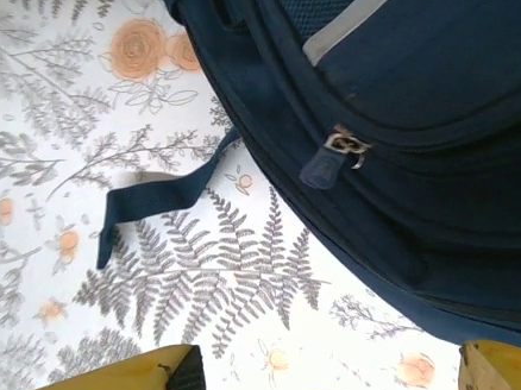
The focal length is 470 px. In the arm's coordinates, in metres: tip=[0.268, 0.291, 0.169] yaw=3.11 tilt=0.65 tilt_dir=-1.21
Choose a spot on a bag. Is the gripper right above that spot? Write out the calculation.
Bag: pixel (465, 202)
Spot straight below the gripper: (410, 300)
Gap right in the image ≈ 0.029 m
Gap up in the image ≈ 0.039 m
Image right, in the arm's axes = (cos(yaw), sin(yaw)) = (cos(3.11), sin(3.11)) = (-1.000, 0.032)
Image up, in the arm's axes = (-sin(yaw), cos(yaw)) = (-0.032, -1.000)
Move = gap right × image right + gap up × image up = 0.029 × (-1.000, 0.032) + 0.039 × (-0.032, -1.000) = (-0.030, -0.038) m
Target = tip + move = (0.268, 0.291) + (-0.030, -0.038) = (0.238, 0.253) m
Length of the move = √((-0.030)² + (-0.038)²) = 0.048 m
Lined up (within 0.02 m)? 0.048 ≥ 0.02, so no
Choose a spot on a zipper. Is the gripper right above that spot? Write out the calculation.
Zipper: pixel (319, 175)
Spot straight below the gripper: (410, 300)
Gap right in the image ≈ -0.022 m
Gap up in the image ≈ 0.051 m
Image right, in the arm's axes = (cos(yaw), sin(yaw)) = (cos(3.11), sin(3.11)) = (-1.000, 0.032)
Image up, in the arm's axes = (-sin(yaw), cos(yaw)) = (-0.032, -1.000)
Move = gap right × image right + gap up × image up = -0.022 × (-1.000, 0.032) + 0.051 × (-0.032, -1.000) = (0.020, -0.052) m
Target = tip + move = (0.268, 0.291) + (0.020, -0.052) = (0.288, 0.239) m
Length of the move = √(0.020² + (-0.052)²) = 0.056 m
Lined up (within 0.02 m)? 0.056 ≥ 0.02, so no
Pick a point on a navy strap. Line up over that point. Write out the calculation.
Navy strap: pixel (135, 202)
Spot straight below the gripper: (410, 300)
Gap right in the image ≈ -0.147 m
Gap up in the image ≈ 0.054 m
Image right, in the arm's axes = (cos(yaw), sin(yaw)) = (cos(3.11), sin(3.11)) = (-1.000, 0.032)
Image up, in the arm's axes = (-sin(yaw), cos(yaw)) = (-0.032, -1.000)
Move = gap right × image right + gap up × image up = -0.147 × (-1.000, 0.032) + 0.054 × (-0.032, -1.000) = (0.145, -0.059) m
Target = tip + move = (0.268, 0.291) + (0.145, -0.059) = (0.413, 0.232) m
Length of the move = √(0.145² + (-0.059)²) = 0.157 m
Lined up before the move (within 0.02 m)? 0.157 ≥ 0.02, so no
